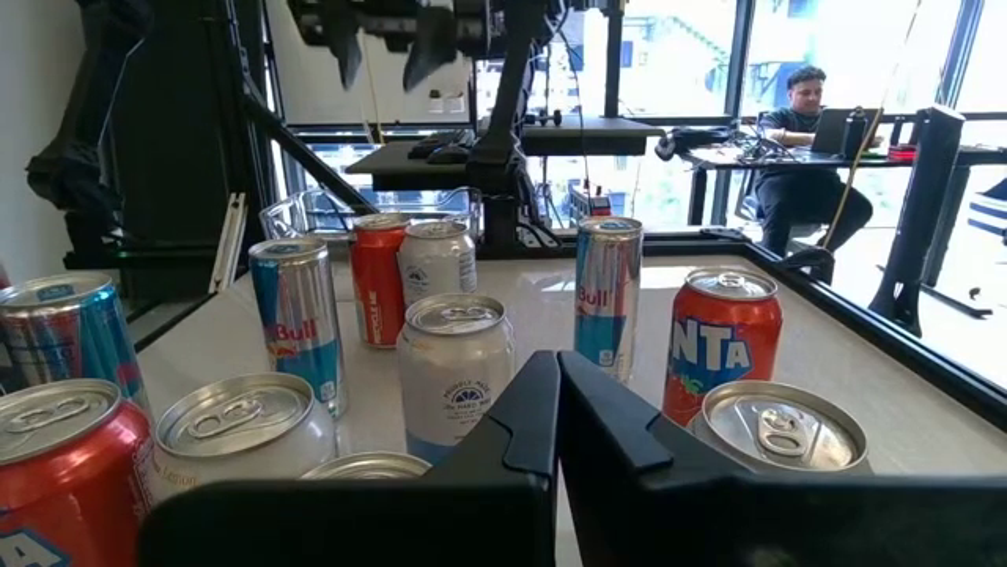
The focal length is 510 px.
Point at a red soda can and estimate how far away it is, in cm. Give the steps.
Position in the image: (379, 229)
Edges: (376, 345), (380, 213)
Size in pixels = √((380 - 376)² + (345 - 213)²) = 132 px
Real size ≈ 12.5 cm
Depth = focal length · real size / size in pixels = 510 · 12.5 / 132 = 48.3 cm
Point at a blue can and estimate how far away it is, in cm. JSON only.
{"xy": [65, 329], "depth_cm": 27.9}
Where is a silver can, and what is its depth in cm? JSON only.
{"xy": [249, 427], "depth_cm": 18.7}
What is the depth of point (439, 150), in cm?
132.1
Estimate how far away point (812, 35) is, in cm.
292.5
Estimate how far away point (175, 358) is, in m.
0.475
